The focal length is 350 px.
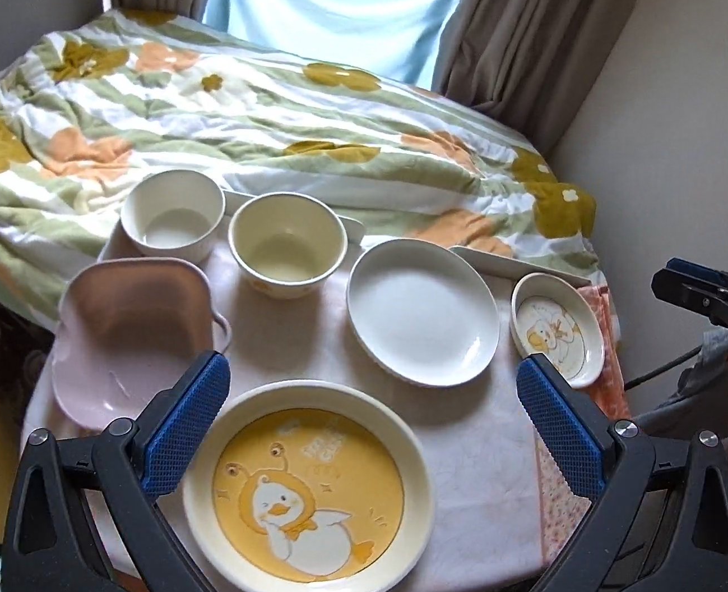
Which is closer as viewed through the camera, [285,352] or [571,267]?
[285,352]

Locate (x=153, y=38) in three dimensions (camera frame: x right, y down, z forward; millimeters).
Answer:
(-773, -878, 799)

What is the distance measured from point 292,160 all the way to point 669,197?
105.4cm

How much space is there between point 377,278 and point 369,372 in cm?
11.0

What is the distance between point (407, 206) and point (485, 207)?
0.759 ft

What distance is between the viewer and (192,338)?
0.966ft

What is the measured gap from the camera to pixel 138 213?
307 mm

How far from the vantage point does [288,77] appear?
0.878m

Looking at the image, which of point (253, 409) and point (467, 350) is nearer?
point (253, 409)

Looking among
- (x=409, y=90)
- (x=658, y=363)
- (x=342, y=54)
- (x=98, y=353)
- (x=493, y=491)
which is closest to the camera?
(x=98, y=353)

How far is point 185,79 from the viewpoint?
0.750 m

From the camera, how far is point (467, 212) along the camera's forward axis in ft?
2.609

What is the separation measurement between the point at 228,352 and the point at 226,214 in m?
0.167

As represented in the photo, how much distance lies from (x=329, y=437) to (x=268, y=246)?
8.10 inches

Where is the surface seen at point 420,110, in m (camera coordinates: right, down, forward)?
(0.171, -0.563, 0.944)

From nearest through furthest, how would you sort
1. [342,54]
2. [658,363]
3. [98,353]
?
[98,353] → [658,363] → [342,54]

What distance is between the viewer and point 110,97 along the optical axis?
0.622 metres

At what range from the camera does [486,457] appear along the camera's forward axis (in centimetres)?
31.6

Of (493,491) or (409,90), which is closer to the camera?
(493,491)

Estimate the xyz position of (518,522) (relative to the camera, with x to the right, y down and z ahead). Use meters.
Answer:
(0.156, 0.244, 0.280)

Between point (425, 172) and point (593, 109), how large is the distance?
3.085 ft

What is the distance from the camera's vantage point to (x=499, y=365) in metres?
0.383

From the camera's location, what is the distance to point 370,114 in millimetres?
906
